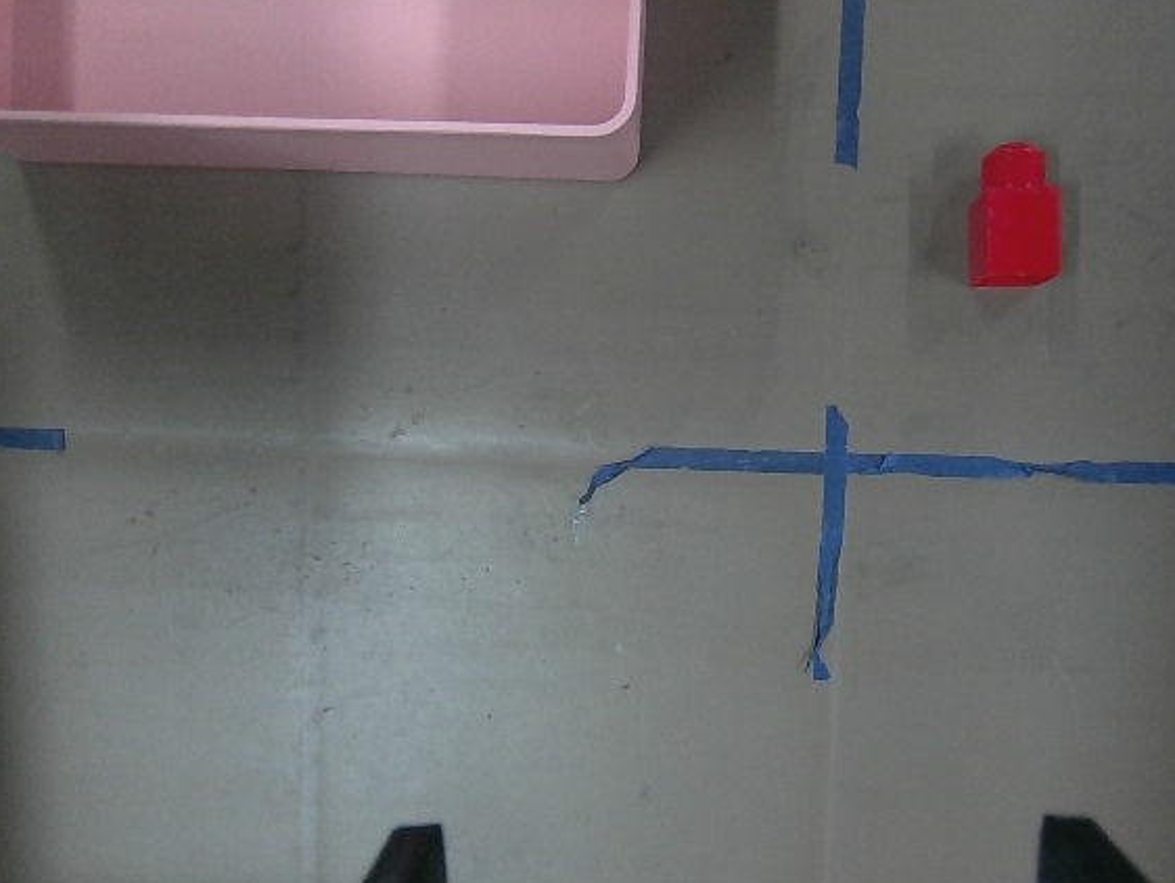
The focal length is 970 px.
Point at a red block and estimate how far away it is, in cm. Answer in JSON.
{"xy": [1017, 214], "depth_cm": 40.5}
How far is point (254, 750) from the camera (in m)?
0.479
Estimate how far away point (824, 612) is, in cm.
45.5
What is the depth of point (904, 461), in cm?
44.7
